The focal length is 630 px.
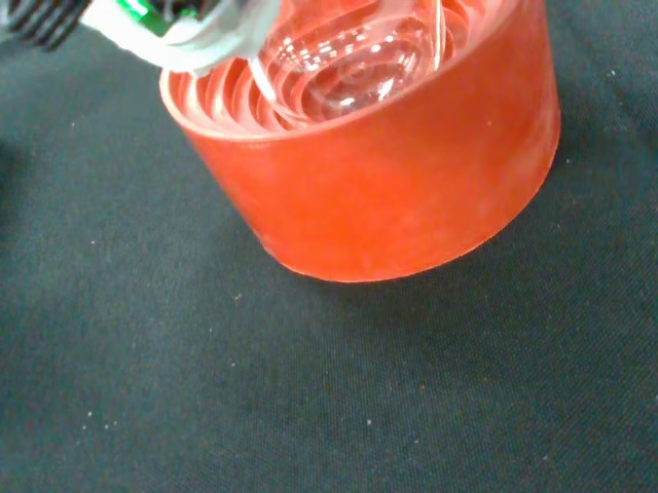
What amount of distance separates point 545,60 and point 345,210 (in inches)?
2.28

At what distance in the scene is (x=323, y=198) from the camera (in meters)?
0.137

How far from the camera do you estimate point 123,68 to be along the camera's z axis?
296 mm

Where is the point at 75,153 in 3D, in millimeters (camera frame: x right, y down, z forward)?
(-105, -39, 259)

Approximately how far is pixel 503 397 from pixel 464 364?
0.037 feet

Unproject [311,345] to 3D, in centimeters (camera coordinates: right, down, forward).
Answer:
(-0.5, 2.4, 15.2)

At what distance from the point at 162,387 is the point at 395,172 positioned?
3.24 inches

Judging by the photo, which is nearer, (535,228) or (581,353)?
(581,353)

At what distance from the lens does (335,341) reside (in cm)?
15.0

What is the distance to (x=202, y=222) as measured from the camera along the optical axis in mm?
199

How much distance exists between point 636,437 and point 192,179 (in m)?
0.157

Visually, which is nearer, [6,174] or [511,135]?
[511,135]

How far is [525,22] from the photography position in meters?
0.130

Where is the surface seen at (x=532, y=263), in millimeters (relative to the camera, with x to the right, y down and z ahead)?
(46, 4, 144)

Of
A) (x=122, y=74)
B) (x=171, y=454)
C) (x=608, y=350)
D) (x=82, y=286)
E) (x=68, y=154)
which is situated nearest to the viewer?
(x=608, y=350)

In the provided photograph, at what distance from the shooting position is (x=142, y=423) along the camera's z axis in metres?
0.156

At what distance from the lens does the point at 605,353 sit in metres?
0.124

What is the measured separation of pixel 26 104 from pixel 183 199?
5.95 inches

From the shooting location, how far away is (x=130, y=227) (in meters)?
0.212

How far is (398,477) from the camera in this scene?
0.406 ft

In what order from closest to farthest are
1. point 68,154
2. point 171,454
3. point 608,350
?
point 608,350 → point 171,454 → point 68,154

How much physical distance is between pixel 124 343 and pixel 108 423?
0.024 metres

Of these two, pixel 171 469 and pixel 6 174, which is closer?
pixel 171 469
